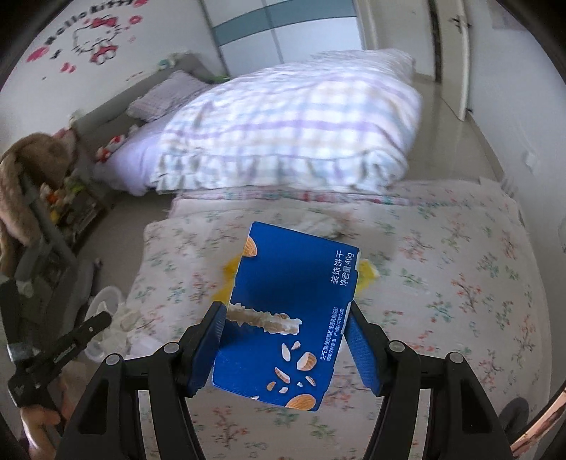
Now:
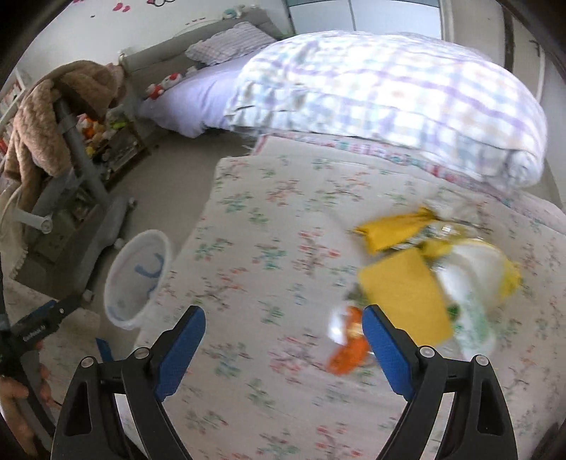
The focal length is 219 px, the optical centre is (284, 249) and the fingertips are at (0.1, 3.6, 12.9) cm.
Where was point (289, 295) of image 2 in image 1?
[187, 319]
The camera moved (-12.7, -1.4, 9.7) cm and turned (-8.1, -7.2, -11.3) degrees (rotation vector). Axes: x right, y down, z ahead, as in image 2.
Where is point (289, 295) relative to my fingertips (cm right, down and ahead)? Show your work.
Same point in image 1: (187, 319)
Lens distortion: too large to triangulate
Depth ≈ 22.7 cm
Right of the camera = (x − centre x) × depth ÷ focal length = (289 − 284) × 22.7 ÷ 219 = 0.5 cm
Down from the camera = (y − centre y) × depth ÷ focal length = (295 − 249) × 22.7 ÷ 219 = 4.8 cm
Offset = (right, down, depth) − fingertips = (0.5, 4.8, 22.7) − (0.1, 3.6, 12.9) = (0.4, 1.2, 9.8) cm
Is that point where the fingertips would close? no
